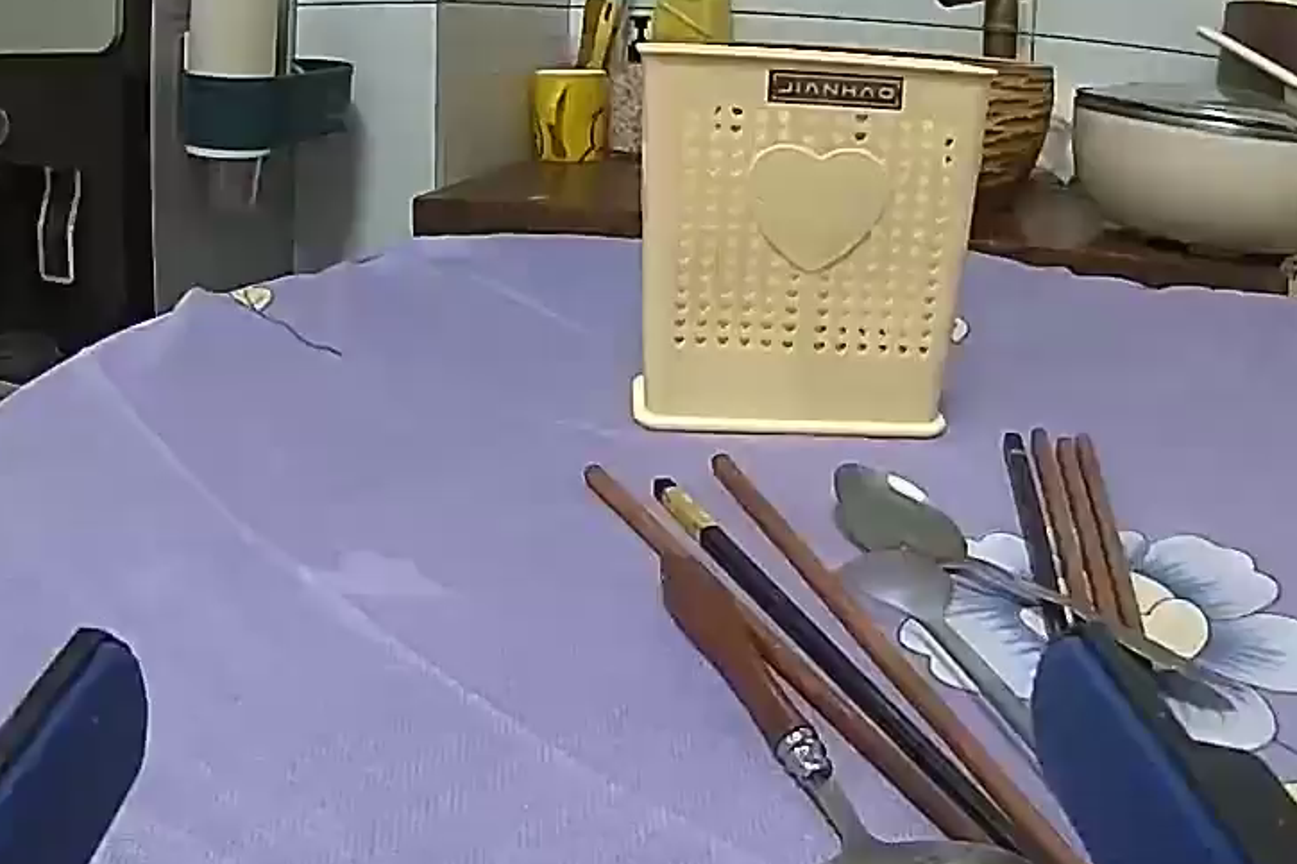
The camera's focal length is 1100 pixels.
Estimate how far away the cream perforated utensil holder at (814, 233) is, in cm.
45.0
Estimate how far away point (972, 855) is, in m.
0.19
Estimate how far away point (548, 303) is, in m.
0.61
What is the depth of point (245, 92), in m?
0.87
